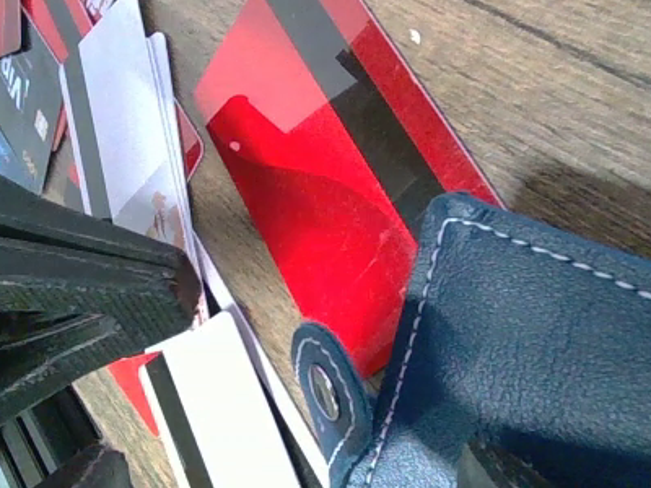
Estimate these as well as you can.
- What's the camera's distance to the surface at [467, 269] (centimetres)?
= 9.7
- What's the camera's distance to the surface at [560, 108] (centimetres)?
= 9.9
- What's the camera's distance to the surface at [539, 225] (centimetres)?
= 9.0
